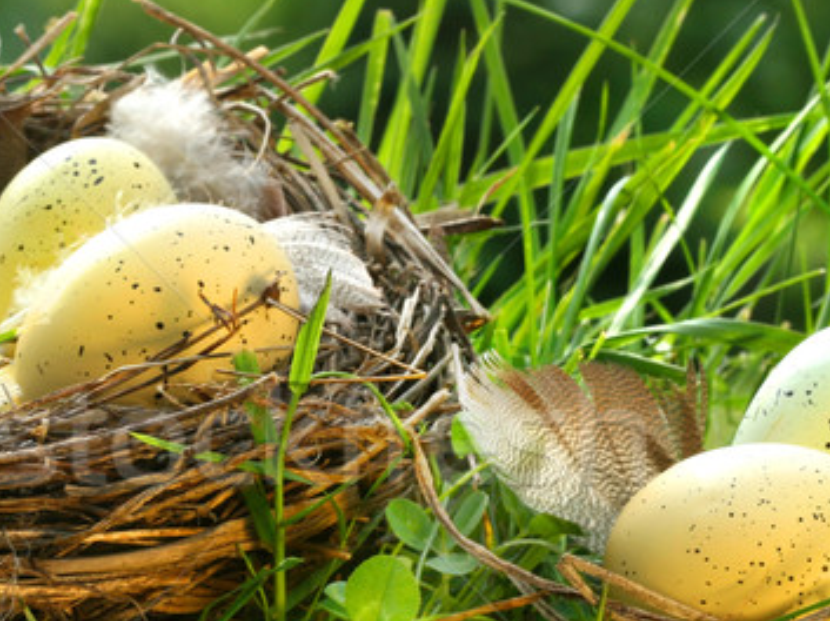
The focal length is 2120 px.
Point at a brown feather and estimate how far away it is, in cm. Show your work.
Pixel: (579, 436)
Opposite edges: (466, 426), (701, 443)
Apparent size = sqrt((701 - 466)^2 + (443 - 426)^2) = 236 px
Real size: about 3.2 cm
Depth = focal length * real size / apparent size = 2120 * 3.2 / 236 = 28.7 cm
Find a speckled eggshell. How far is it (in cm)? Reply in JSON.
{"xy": [758, 539], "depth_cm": 26.5}
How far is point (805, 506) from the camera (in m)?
0.267
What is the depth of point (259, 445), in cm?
26.6
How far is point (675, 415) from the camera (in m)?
0.298
